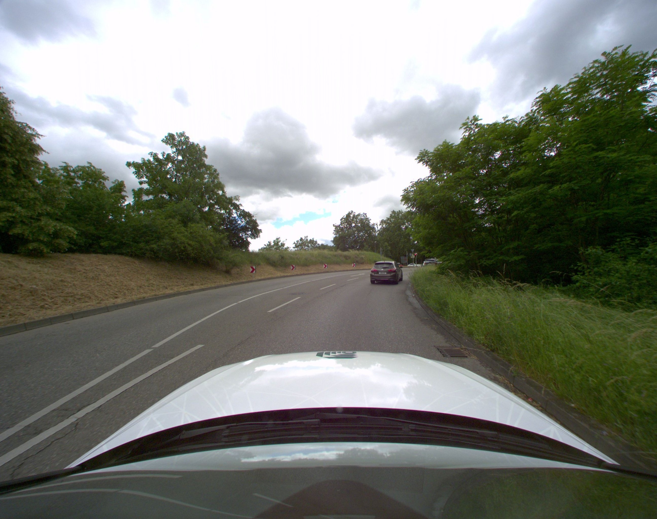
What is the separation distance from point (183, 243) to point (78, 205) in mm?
4817

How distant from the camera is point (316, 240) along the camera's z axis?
206 feet

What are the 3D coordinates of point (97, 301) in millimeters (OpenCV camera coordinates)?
(-7765, 1422, 8102)

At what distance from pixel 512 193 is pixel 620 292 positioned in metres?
3.77

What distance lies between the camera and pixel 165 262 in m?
14.9

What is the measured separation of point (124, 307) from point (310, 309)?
6217mm

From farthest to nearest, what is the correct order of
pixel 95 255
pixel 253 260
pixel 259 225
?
1. pixel 259 225
2. pixel 253 260
3. pixel 95 255

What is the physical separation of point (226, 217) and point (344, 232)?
47.5 m

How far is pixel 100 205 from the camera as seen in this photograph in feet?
41.1

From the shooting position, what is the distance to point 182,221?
1690 centimetres

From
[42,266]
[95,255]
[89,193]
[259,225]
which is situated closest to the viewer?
[42,266]

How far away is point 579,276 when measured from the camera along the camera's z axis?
5.16 m

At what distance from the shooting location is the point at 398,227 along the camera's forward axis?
79054mm

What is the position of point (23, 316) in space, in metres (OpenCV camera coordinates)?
(-7.86, 1.46, 6.24)

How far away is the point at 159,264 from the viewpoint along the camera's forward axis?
14.4 meters

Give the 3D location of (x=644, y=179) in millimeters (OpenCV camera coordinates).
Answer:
(6251, -1552, 4929)

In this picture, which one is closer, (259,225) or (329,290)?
(329,290)

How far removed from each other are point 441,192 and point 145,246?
15533 millimetres

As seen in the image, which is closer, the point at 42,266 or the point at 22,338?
the point at 22,338

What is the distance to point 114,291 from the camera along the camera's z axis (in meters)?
9.92

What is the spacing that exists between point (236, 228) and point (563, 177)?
88.8 ft

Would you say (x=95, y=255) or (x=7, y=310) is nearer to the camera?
(x=7, y=310)

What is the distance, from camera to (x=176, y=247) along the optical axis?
16.5 meters
